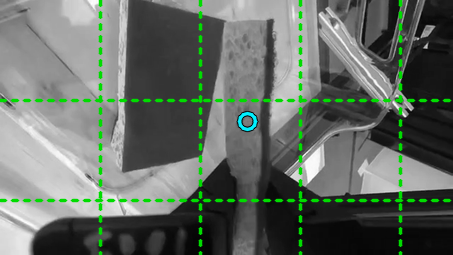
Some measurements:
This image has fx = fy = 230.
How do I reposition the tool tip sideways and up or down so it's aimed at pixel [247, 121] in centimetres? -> 0.4 centimeters to the left, 3.1 centimeters up
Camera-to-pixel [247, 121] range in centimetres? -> 7.8 centimeters
